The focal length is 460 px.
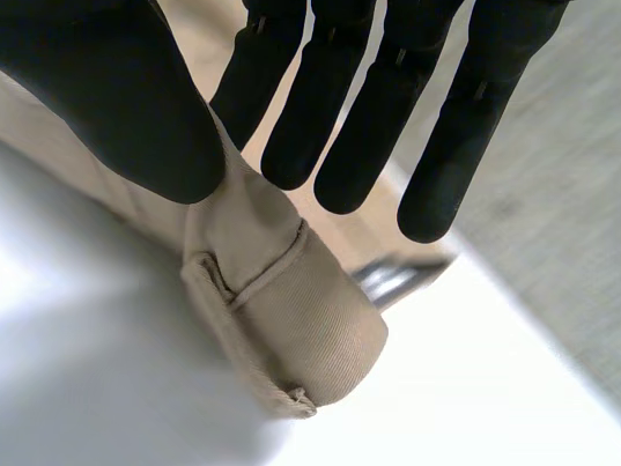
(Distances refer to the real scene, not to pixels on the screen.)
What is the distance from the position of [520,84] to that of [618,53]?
0.097 metres

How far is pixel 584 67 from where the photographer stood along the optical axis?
53.0 centimetres

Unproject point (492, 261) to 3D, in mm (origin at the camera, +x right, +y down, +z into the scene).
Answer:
(235, 37, 607)

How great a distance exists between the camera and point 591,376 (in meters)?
0.567

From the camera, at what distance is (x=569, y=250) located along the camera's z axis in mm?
560

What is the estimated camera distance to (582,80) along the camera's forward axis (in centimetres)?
53.3

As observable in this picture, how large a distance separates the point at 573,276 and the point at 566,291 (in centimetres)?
2.0

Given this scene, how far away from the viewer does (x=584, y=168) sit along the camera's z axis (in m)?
0.543

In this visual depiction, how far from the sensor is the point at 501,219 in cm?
59.5

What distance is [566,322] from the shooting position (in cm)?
57.1

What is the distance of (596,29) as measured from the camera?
521mm

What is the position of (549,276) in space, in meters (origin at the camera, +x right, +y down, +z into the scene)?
(0.292, 0.054, 0.574)

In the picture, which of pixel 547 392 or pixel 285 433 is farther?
pixel 547 392

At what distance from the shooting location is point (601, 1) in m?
0.514

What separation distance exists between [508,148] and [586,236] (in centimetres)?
13.7

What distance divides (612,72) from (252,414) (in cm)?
52.6

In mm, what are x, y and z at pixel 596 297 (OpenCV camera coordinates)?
(334, 76, 553)

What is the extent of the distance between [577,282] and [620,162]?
145 mm

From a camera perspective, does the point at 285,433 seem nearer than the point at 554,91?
Yes

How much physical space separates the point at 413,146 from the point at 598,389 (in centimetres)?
37.5
